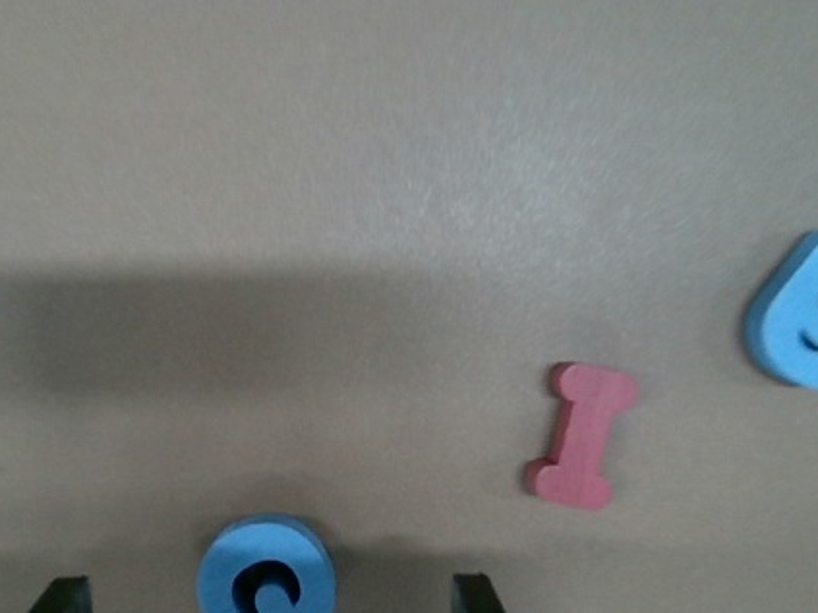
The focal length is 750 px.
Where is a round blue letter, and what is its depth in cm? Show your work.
Pixel: (267, 586)
Opposite edges: (196, 586), (335, 586)
Size in the image = 335 − 196 = 139 px
True size ≈ 3.2 cm
Distance from the camera = focal length × true size / size in the image = 750 × 3.2 / 139 = 17.3 cm
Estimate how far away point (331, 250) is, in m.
0.171
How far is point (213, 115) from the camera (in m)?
0.169
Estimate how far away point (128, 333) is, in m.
0.174
